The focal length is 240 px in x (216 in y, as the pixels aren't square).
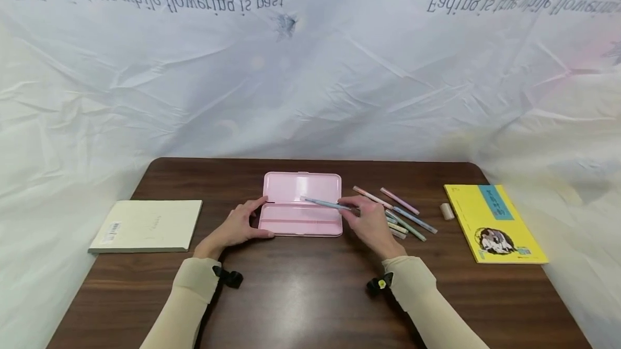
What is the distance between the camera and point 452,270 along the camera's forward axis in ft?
1.736

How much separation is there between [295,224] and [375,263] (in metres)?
0.207

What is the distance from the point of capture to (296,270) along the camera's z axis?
525 mm

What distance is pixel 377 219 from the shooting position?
0.465 meters

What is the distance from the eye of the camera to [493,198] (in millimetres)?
658

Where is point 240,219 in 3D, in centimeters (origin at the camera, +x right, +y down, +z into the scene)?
(-15.5, 11.2, 53.8)

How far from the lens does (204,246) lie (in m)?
0.480

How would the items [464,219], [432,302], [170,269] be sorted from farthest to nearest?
[464,219] → [170,269] → [432,302]

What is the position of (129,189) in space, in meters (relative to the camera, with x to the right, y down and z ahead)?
(-0.472, 0.043, 0.637)

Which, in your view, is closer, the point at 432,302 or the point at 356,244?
the point at 432,302

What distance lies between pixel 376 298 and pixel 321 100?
474 mm

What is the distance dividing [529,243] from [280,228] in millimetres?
597

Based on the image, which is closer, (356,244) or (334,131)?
(356,244)

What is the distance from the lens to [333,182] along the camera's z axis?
62.2cm

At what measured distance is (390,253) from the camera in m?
0.445

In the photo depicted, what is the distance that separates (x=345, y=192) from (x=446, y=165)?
1.237 ft

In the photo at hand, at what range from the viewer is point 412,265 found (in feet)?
1.384

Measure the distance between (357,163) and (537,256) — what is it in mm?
496

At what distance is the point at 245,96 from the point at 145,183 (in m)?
0.387

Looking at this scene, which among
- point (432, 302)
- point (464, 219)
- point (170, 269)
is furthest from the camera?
point (464, 219)

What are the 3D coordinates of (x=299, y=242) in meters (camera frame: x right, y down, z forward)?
(-0.026, 0.178, 0.572)

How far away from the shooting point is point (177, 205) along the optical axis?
0.615m
